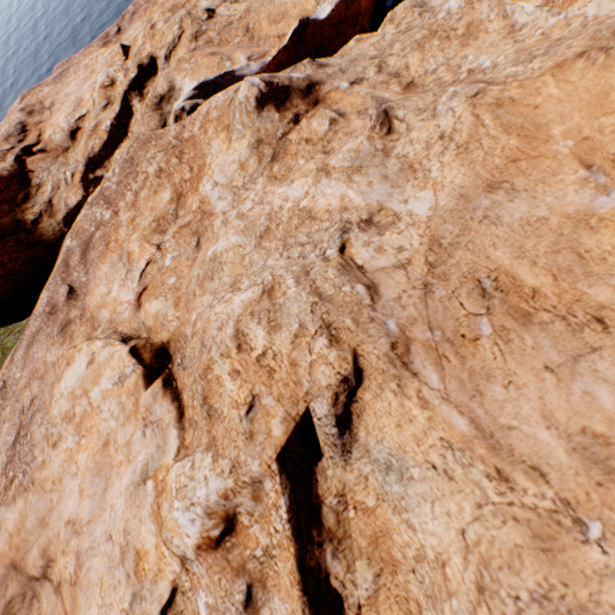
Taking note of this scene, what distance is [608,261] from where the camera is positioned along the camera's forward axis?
1084cm

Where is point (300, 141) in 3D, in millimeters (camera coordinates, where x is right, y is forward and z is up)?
(-465, 19844, 10697)

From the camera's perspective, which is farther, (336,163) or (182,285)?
(182,285)

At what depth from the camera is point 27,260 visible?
95.2 feet

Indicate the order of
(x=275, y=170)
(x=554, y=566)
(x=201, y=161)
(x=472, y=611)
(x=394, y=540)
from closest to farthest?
(x=554, y=566) → (x=472, y=611) → (x=394, y=540) → (x=275, y=170) → (x=201, y=161)

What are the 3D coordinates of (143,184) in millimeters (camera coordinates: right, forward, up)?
(-12338, 23156, 9226)

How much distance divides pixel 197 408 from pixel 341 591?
8730mm

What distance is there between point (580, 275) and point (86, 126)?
148ft

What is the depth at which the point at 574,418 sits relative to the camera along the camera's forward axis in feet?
29.8

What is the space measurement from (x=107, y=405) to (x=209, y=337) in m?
7.27

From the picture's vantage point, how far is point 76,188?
31.2 m

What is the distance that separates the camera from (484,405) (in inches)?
387

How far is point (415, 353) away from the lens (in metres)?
11.2

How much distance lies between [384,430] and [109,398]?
46.0 feet

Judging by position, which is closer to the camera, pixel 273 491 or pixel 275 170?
pixel 273 491

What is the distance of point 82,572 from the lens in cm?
1328

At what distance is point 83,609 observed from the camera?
12.8m

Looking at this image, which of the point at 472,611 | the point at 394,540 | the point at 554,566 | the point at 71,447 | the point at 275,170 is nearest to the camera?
the point at 554,566

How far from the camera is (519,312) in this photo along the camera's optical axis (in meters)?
11.5

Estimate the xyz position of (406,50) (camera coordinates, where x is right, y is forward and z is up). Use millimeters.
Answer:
(6514, 20141, 16836)

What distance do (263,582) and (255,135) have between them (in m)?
23.5

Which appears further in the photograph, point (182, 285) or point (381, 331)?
point (182, 285)

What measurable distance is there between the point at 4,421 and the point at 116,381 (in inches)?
347
